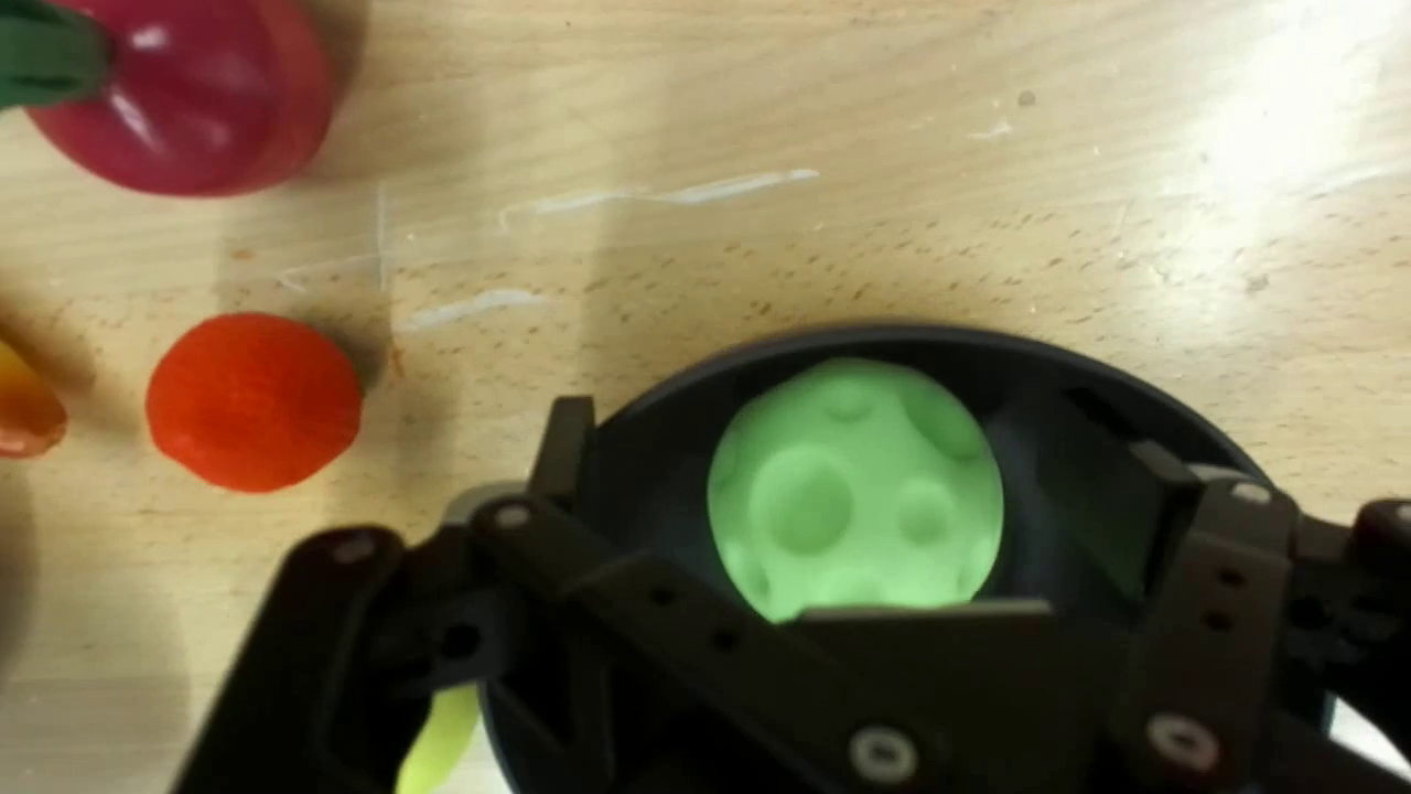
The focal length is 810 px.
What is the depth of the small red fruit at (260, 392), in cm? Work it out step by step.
Real size ≈ 3.9 cm
Edge pixels: (204, 478), (305, 326)
Size in pixels = √((305 − 204)² + (478 − 326)²) = 182 px
Distance = focal length × real size ÷ size in pixels = 810 × 3.9 ÷ 182 = 17.4 cm
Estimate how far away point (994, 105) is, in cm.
18.0
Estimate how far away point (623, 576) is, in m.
0.090
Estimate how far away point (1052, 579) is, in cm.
20.9
